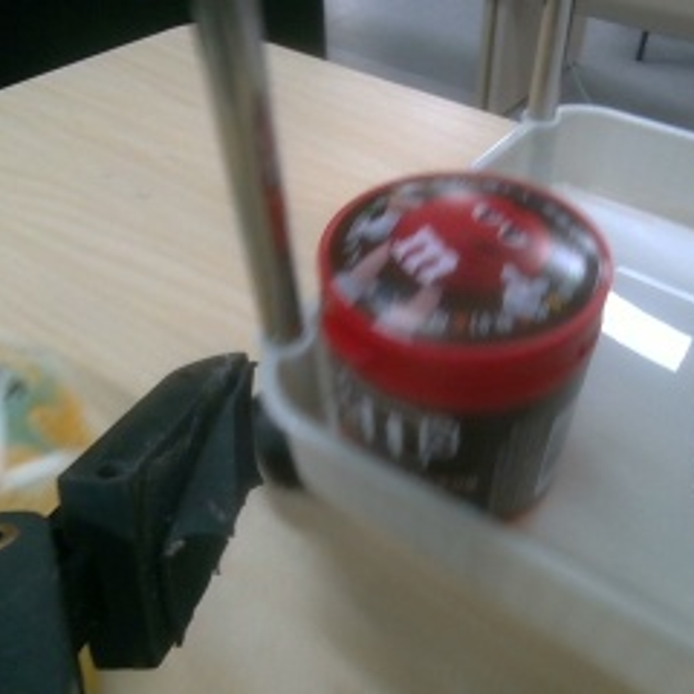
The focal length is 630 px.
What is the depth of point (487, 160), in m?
0.250
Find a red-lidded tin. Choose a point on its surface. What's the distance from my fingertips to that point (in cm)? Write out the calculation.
Where the fingertips would meet: pixel (471, 383), depth ≈ 11.2 cm
Red-lidded tin: pixel (467, 267), depth ≈ 13.2 cm
Ahead = object depth − fingertip depth = 13.2 − 11.2 = 2.0 cm
Right of the fingertips ≈ 0.1 cm
Down from the fingertips ≈ -2.3 cm
Total distance = √(ahead² + right² + down²) = √(2.0² + 0.1² + (-2.3)²) = 3.0 cm
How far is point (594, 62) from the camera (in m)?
2.077
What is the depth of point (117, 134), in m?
0.403
